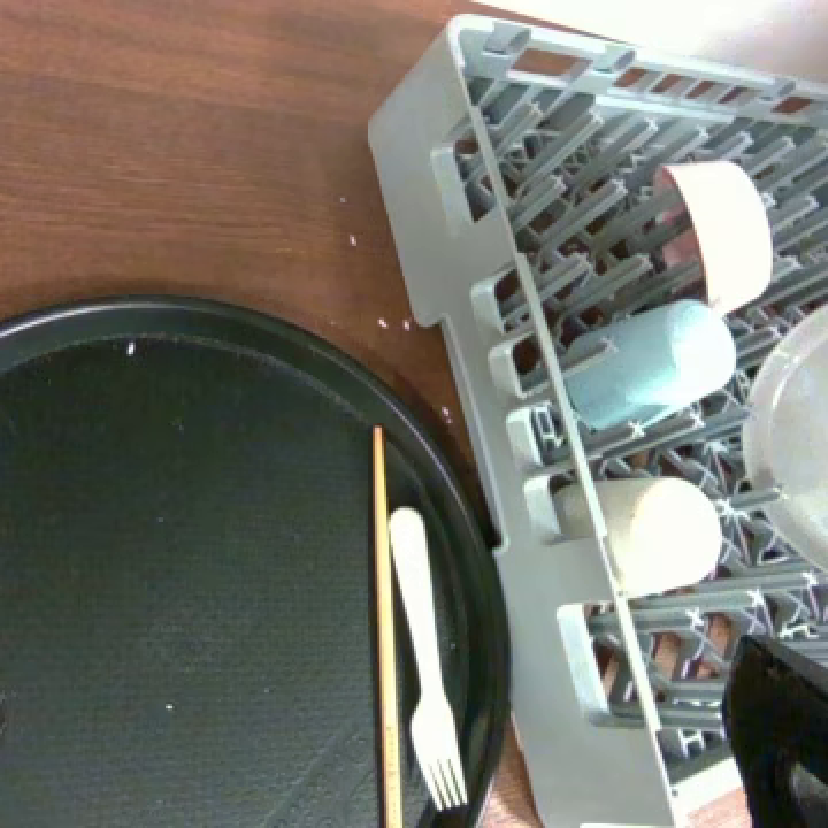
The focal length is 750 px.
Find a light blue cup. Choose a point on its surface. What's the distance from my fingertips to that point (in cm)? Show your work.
Where the fingertips would meet: pixel (362, 679), depth ≈ 9.5 cm
Light blue cup: pixel (668, 359), depth ≈ 44.1 cm
Forward = object depth − fingertip depth = 44.1 − 9.5 = 34.6 cm
Right of the fingertips ≈ 17.7 cm
Down from the fingertips ≈ -6.7 cm
Total distance = √(forward² + right² + down²) = √(34.6² + 17.7² + (-6.7)²) = 39.4 cm
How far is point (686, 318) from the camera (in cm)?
44.4
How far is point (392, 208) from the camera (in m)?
0.51
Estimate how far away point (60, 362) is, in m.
0.39
